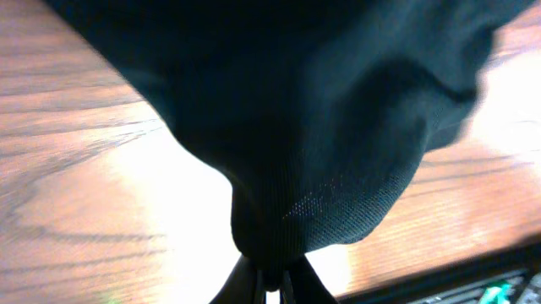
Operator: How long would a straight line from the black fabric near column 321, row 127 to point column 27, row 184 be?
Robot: 14.8 cm
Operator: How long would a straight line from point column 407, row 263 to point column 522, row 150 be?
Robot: 12.7 cm
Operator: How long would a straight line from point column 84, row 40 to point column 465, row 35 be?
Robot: 18.0 cm
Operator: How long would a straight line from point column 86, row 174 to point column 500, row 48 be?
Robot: 22.9 cm
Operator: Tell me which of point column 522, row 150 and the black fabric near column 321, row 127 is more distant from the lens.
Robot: Point column 522, row 150
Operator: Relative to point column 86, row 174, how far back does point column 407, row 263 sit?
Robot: 11.0 cm
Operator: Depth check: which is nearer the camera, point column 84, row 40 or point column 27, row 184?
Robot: Point column 84, row 40
